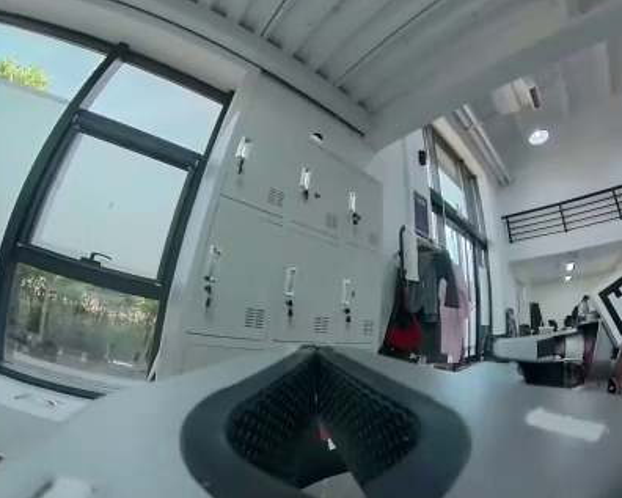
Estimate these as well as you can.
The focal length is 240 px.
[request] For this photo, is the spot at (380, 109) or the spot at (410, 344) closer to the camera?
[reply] the spot at (410, 344)
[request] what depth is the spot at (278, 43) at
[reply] 1.46m
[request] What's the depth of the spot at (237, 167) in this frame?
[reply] 0.80m
